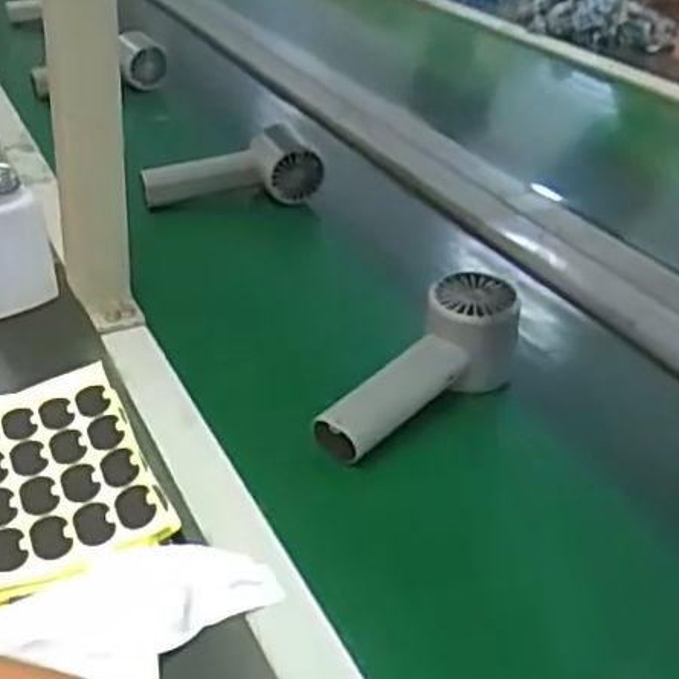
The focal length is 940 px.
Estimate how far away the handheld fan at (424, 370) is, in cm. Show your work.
Opposite edges: (507, 280), (346, 464)
True span ≈ 14.4 cm
Span in the image = √((507 - 346)² + (464 - 280)²) = 244 px
Distance = focal length × true span / span in the image = 940 × 14.4 / 244 = 55.5 cm
